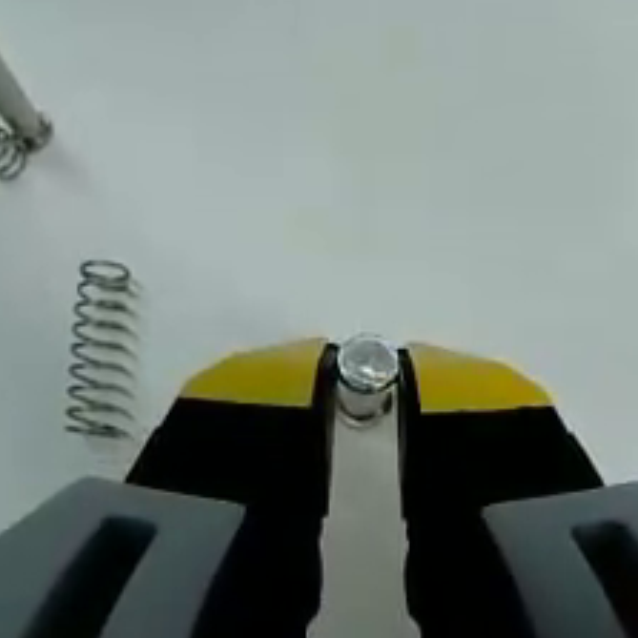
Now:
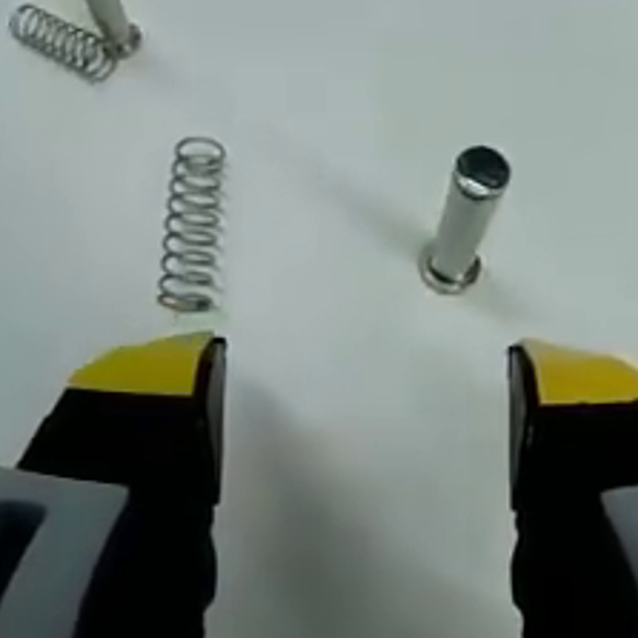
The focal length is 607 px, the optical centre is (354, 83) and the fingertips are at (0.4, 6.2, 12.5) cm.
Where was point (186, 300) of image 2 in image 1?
[95, 425]
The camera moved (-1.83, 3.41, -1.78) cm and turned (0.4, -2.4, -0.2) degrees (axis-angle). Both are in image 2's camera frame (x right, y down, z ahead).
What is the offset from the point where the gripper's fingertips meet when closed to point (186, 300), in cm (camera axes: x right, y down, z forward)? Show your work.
In image 1: (95, 425)
Lens distortion: too large to triangulate
Depth by eye ≈ 16.0 cm
Right of the camera ≈ -4.8 cm
Down from the camera ≈ 6.2 cm
Offset = (right, down, depth) − fingertips = (-4.8, 6.2, 16.0) − (0.4, 6.2, 12.5) = (-5.2, 0.0, 3.5) cm
Would closing now pinch that exact spot? no
